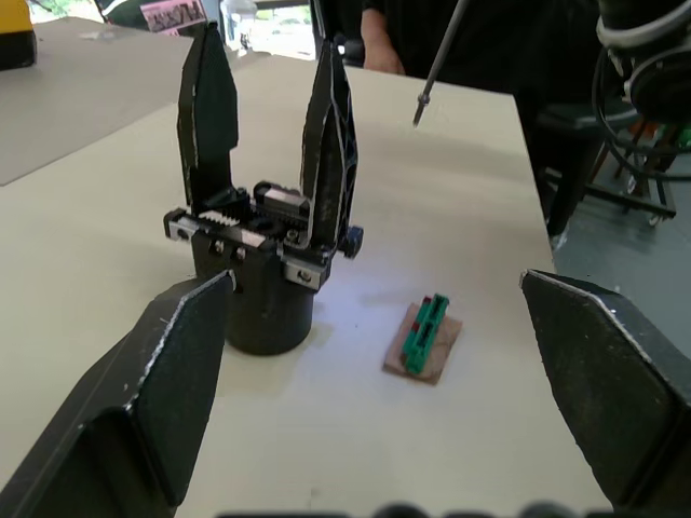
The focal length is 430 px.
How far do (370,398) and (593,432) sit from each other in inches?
5.07

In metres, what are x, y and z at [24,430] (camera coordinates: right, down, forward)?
(-0.128, 0.068, 0.167)

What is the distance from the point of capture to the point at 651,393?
2.44 inches

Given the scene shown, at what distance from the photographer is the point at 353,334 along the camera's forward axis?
0.226m

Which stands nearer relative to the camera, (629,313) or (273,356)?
(629,313)

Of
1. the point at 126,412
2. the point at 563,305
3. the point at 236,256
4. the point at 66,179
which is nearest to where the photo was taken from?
the point at 126,412

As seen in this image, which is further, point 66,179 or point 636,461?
point 66,179

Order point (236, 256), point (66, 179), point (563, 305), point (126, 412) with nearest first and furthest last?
point (126, 412)
point (563, 305)
point (236, 256)
point (66, 179)

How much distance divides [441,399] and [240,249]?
11.4cm

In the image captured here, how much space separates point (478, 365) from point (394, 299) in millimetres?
60

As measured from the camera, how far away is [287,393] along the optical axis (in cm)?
19.4

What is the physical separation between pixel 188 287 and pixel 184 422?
0.99 inches

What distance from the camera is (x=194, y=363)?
7.6 cm

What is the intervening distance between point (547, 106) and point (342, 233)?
0.765m

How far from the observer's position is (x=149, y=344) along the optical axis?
66 millimetres

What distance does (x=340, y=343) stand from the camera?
22.0 centimetres

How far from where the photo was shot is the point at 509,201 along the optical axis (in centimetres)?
36.5

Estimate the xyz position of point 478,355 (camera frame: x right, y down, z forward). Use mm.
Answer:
(69, 50, 220)

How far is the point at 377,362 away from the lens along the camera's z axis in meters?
0.212

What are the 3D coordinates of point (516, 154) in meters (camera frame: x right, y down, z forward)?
(0.183, -0.111, 0.455)

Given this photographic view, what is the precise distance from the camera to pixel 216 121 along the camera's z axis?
17.7 centimetres

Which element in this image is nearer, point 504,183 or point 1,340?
point 1,340
